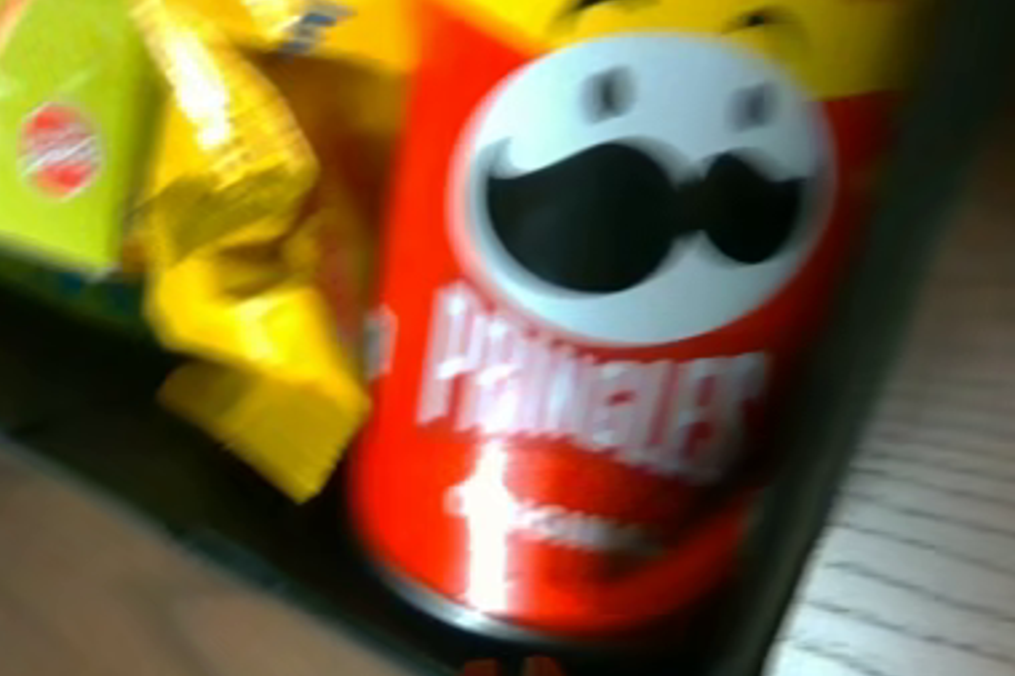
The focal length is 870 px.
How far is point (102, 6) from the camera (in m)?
0.120
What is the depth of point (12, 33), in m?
0.125
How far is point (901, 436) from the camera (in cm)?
14.9
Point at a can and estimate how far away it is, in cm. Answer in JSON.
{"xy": [663, 65], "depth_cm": 8.3}
